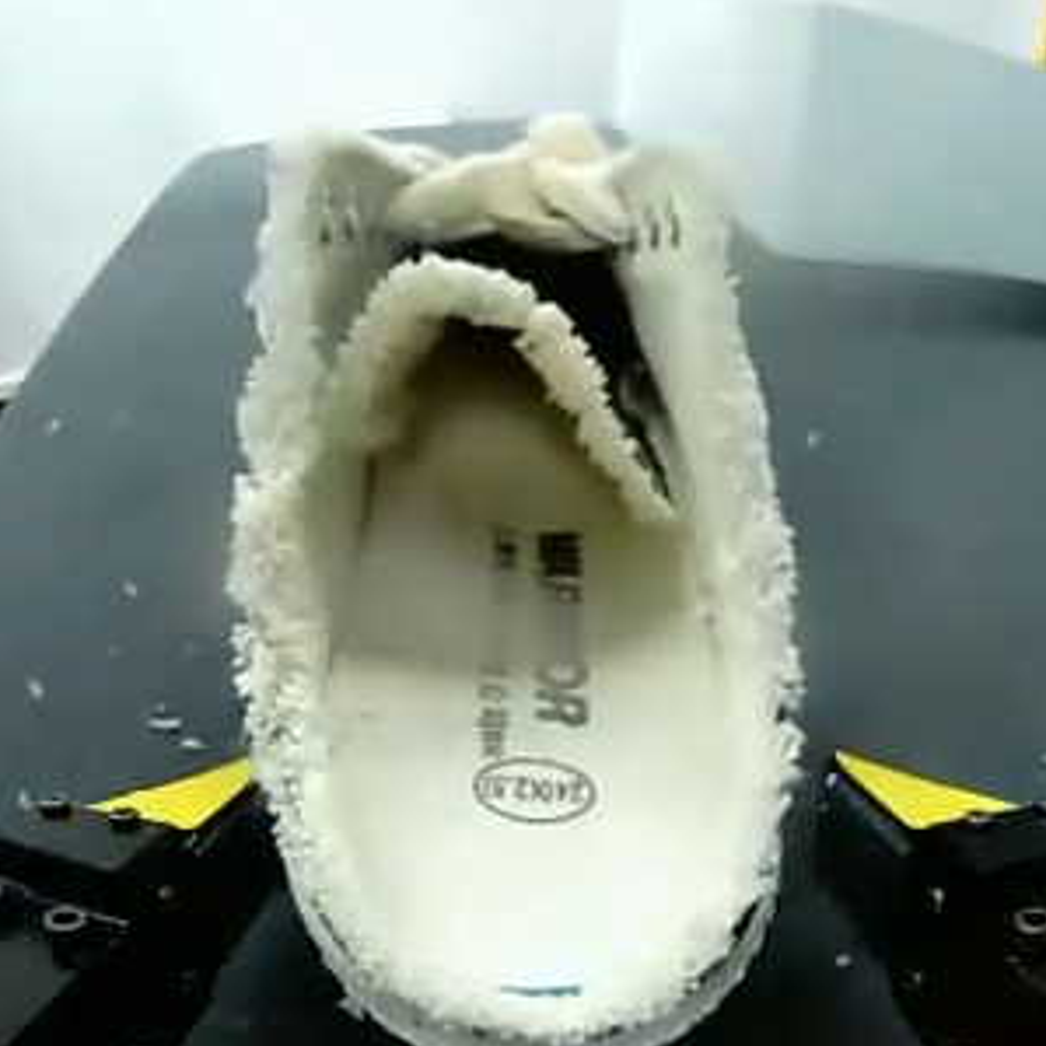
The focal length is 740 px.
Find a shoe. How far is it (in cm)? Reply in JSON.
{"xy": [512, 582], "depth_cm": 13.7}
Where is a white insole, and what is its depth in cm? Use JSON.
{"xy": [529, 715], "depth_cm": 11.4}
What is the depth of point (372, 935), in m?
0.068
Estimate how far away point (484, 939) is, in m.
0.079
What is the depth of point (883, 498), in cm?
20.6
